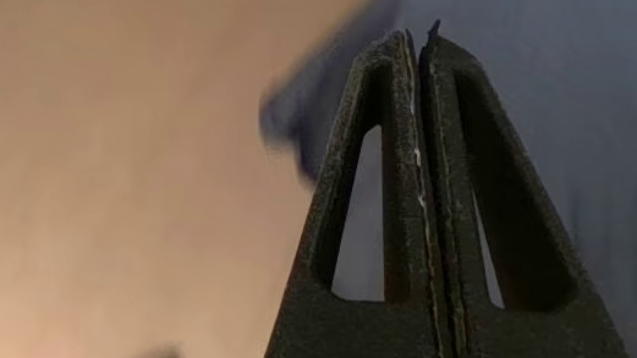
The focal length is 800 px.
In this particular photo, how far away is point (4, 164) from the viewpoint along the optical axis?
77.9cm

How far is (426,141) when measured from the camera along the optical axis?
0.349 feet

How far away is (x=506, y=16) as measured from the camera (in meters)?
0.293

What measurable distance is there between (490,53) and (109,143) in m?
0.566

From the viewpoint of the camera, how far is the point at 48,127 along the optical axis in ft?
2.609

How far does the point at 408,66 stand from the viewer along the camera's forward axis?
4.68 inches

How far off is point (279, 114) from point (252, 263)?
363 millimetres

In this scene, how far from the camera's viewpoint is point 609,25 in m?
0.289

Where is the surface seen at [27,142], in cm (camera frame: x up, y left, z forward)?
(3.7, 28.8, 78.9)

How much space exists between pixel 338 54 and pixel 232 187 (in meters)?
0.434

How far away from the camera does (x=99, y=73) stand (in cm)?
82.2

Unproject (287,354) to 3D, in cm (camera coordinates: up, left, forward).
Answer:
(-1.7, 0.3, 7.8)

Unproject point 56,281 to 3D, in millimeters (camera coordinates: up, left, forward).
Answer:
(-92, 241, 748)

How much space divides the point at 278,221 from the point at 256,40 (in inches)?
8.24

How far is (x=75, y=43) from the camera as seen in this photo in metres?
0.836

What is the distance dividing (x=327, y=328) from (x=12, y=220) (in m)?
0.738

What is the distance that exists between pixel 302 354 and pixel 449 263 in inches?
0.80

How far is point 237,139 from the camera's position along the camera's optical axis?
2.616 ft
